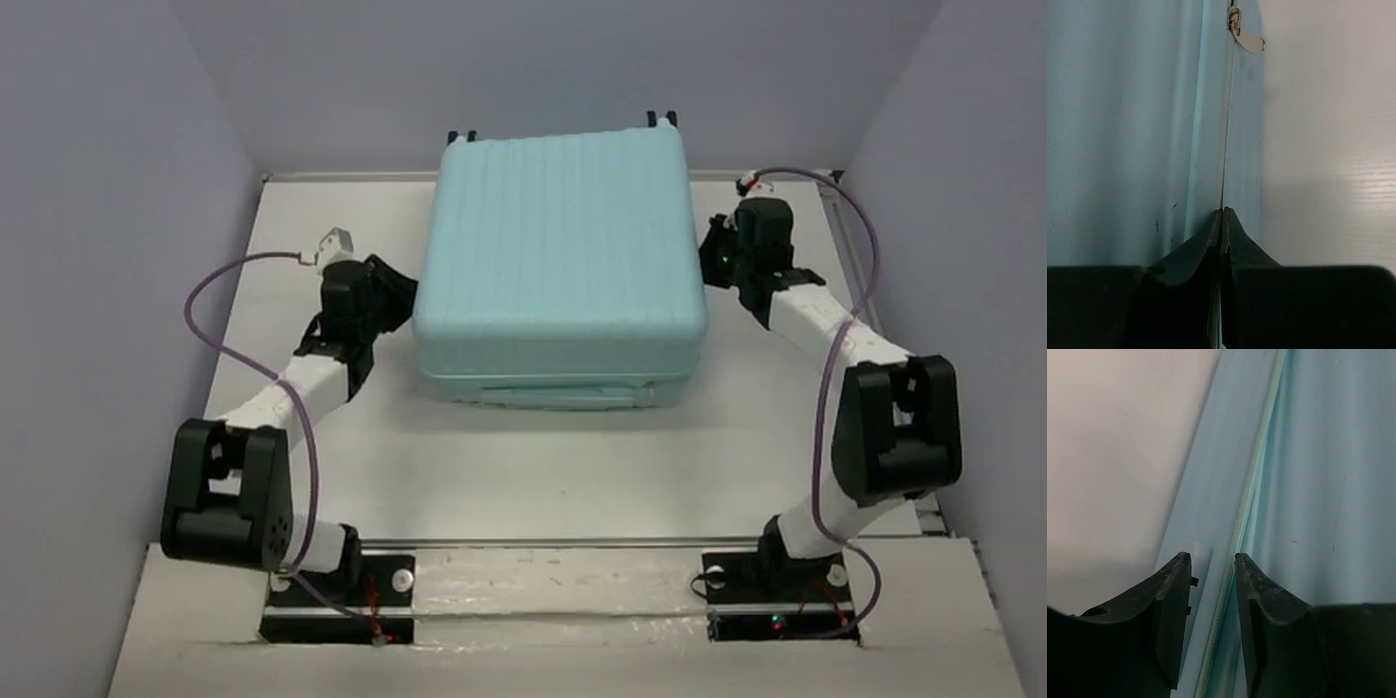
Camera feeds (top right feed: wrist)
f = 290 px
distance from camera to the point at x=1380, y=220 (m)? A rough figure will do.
0.23 metres
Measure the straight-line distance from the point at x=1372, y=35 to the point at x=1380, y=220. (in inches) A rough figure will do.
7 inches
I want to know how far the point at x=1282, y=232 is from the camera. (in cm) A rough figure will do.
27 centimetres
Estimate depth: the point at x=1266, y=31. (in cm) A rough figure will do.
29 centimetres
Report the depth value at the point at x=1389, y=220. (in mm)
231 millimetres
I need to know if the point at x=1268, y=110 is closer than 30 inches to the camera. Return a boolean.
true
